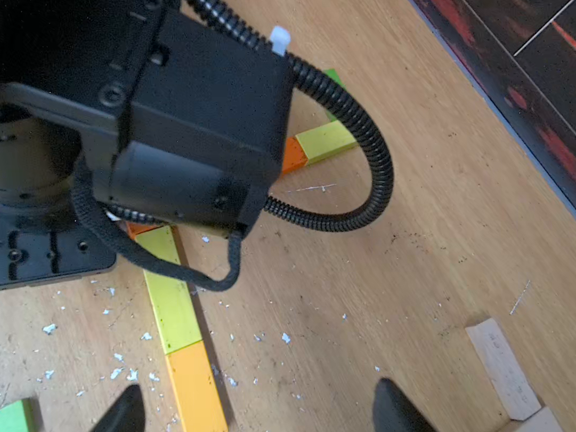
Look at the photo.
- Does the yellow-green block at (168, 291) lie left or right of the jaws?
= left
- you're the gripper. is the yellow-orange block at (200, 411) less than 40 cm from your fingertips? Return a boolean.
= true
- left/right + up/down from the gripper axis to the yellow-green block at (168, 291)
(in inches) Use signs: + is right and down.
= (-2.6, 3.9)
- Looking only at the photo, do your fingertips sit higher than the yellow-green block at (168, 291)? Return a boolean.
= false
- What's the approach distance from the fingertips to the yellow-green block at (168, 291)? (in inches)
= 6.1
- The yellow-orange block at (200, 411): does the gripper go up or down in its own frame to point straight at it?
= down
